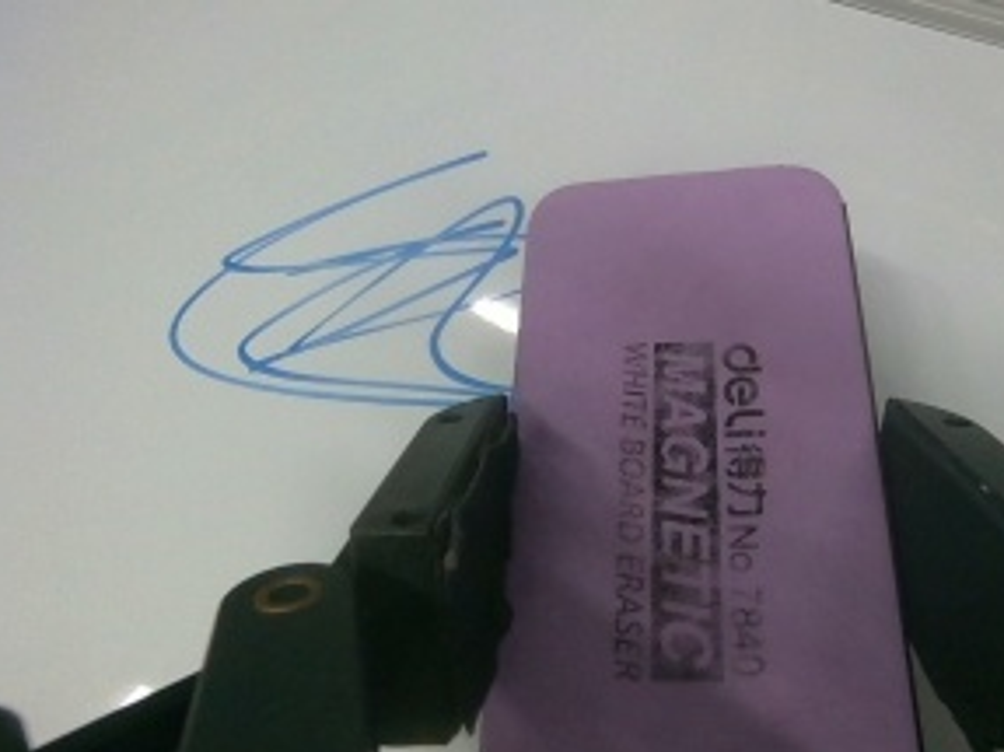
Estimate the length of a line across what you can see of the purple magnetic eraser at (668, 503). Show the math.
Actual size ≈ 4.2 cm
Endpoints: (515, 503), (883, 503)
Size in pixels = 883 − 515 = 368 px
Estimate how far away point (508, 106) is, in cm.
17.7
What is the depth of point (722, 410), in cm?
9.0
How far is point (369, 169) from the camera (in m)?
0.175
